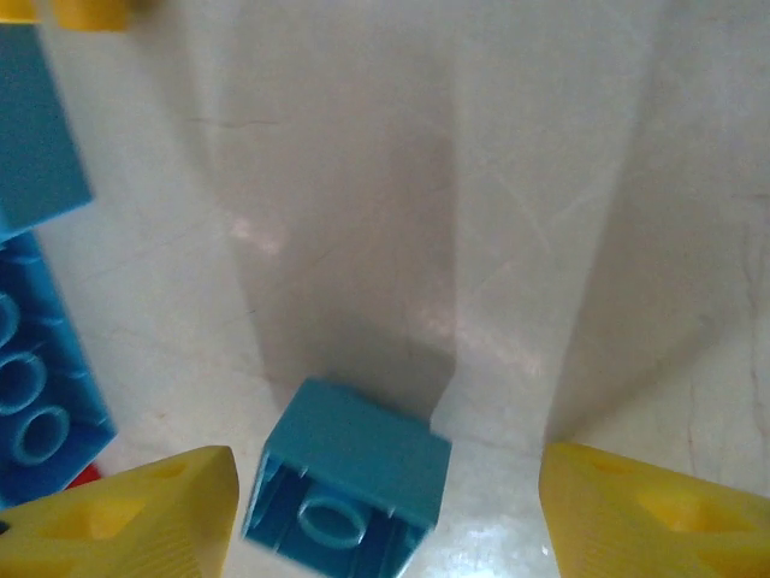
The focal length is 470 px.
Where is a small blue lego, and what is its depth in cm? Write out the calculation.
Position in the image: (349, 476)
Edges: (264, 448), (434, 525)
Span in pixels = sqrt((434 - 264)^2 + (525 - 448)^2) = 187 px
Physical span ≈ 3.2 cm
Depth = focal length * physical span / span in pixels = 470 * 3.2 / 187 = 8.0 cm
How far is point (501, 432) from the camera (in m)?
0.094
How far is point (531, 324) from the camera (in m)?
0.080
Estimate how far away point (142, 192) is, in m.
0.089
